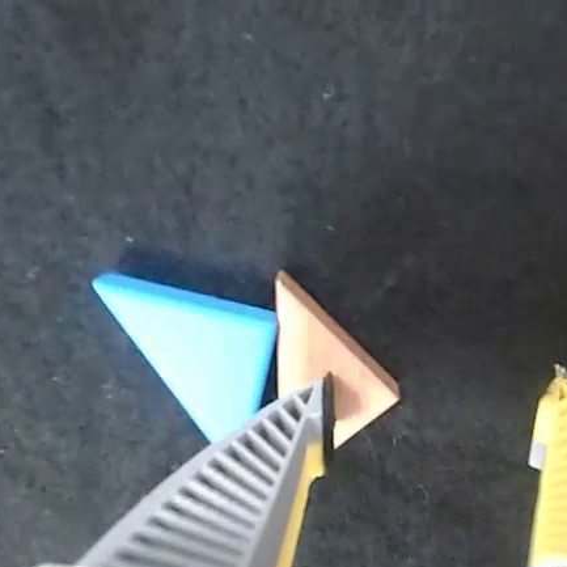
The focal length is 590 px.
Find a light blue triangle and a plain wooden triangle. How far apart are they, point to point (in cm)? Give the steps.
Light blue triangle: at (198, 343), depth: about 11.3 cm
Plain wooden triangle: at (346, 368), depth: about 11.9 cm
Difference in the image plane: about 2.9 cm
Depth difference = 11.9 - 11.3 = 0.6 cm
Distance = sqrt(difference in the image plane^2 + depth difference^2) = sqrt(2.9^2 + 0.6^2) = 3.0 cm
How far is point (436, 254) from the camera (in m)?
0.11
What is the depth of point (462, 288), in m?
0.12
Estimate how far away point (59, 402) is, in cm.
12.6
